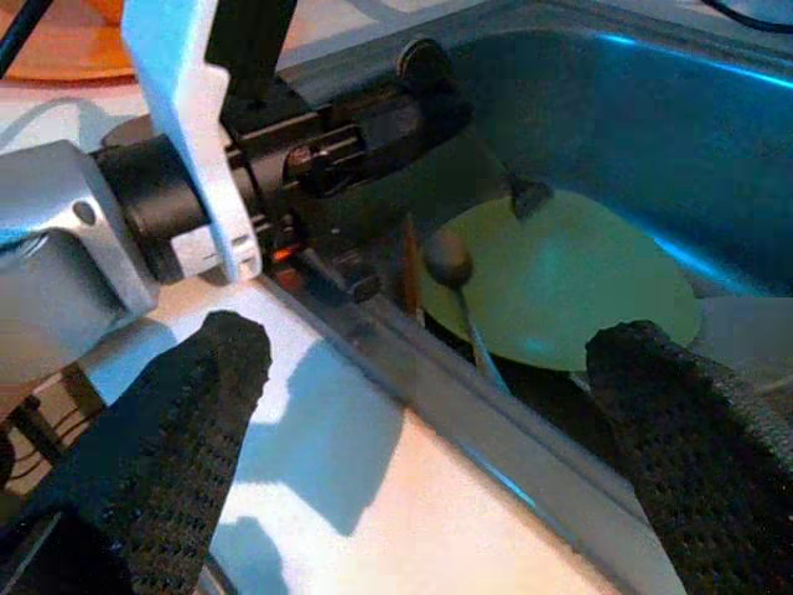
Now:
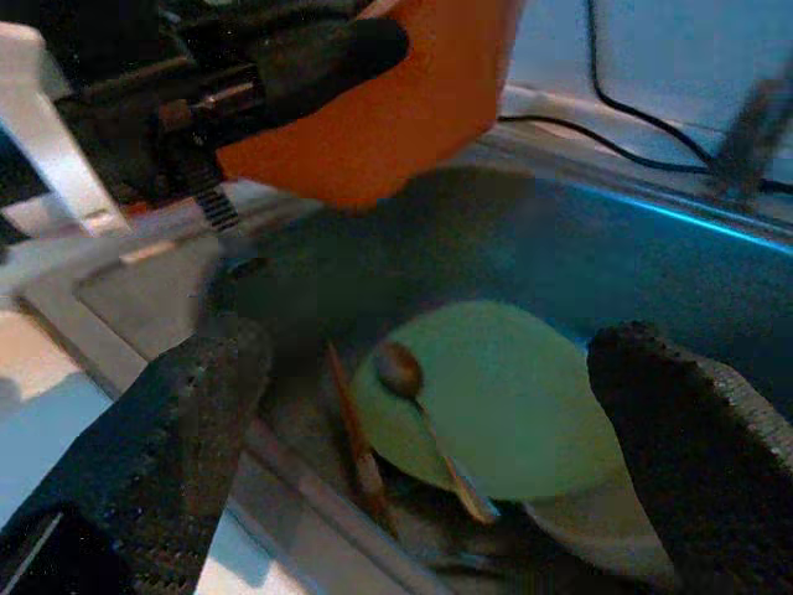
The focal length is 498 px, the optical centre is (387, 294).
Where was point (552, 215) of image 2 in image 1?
[630, 87]
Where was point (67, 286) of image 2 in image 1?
hidden
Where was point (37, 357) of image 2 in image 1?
hidden
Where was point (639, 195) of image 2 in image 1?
[738, 57]
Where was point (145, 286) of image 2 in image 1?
hidden
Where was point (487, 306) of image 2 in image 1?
[552, 192]
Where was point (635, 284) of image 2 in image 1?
[719, 162]
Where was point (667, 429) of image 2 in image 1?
on the gripper
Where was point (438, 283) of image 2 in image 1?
[501, 166]
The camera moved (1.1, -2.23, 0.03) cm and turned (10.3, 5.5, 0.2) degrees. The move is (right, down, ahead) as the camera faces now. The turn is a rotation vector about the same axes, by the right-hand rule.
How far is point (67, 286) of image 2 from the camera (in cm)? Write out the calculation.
Same point in image 1: hidden, so can't triangulate
Depth by eye: about 26.0 cm
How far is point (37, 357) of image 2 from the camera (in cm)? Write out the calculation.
Same point in image 1: hidden, so can't triangulate
Depth by eye: about 22.2 cm
